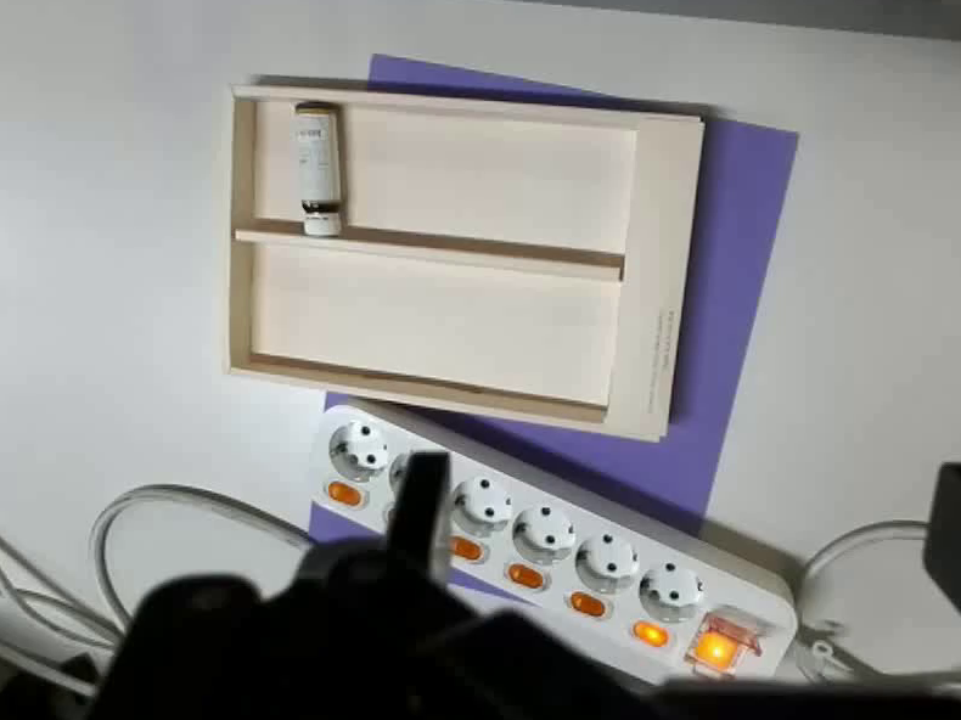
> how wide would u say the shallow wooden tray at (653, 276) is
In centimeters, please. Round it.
about 19cm
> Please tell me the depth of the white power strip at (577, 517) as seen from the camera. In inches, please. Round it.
about 21in
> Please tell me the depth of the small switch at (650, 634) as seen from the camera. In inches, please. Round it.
about 21in
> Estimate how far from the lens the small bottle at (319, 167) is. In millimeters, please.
about 537mm
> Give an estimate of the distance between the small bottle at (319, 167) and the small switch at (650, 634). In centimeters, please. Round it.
about 35cm
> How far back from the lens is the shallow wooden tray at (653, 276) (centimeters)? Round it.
about 52cm
